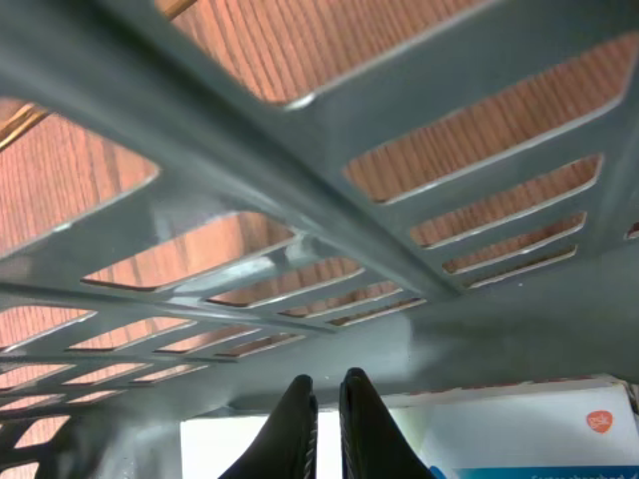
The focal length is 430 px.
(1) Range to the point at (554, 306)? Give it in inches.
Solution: That's 4.5 in.
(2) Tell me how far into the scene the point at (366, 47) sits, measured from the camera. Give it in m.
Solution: Approximately 0.183 m.
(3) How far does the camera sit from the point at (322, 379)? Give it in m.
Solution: I'd estimate 0.138 m.
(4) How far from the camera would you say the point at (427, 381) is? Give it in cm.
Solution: It's about 12.4 cm away.
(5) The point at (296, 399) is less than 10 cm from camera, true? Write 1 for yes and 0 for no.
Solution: 1
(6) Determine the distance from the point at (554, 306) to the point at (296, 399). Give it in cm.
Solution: About 7.6 cm apart.
